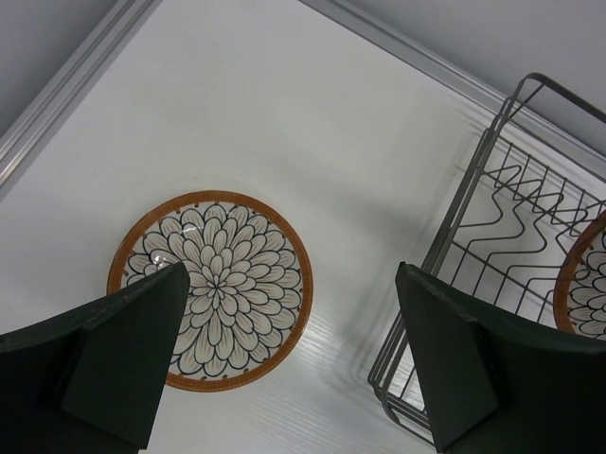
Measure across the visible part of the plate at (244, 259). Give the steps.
Physical size ~ 20.4 cm
Edge pixels: (164, 203), (271, 369)
Size in pixels = sqrt((271 - 164)**2 + (369 - 203)**2) = 197 px
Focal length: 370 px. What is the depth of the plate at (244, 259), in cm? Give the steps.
Depth = focal length * physical size / size in pixels = 370 * 20.4 / 197 = 38.3 cm
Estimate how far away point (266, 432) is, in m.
0.387
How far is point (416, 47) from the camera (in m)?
0.537
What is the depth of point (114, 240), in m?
0.401
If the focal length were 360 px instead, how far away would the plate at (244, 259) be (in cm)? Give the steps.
Depth = focal length * physical size / size in pixels = 360 * 20.4 / 197 = 37.3 cm
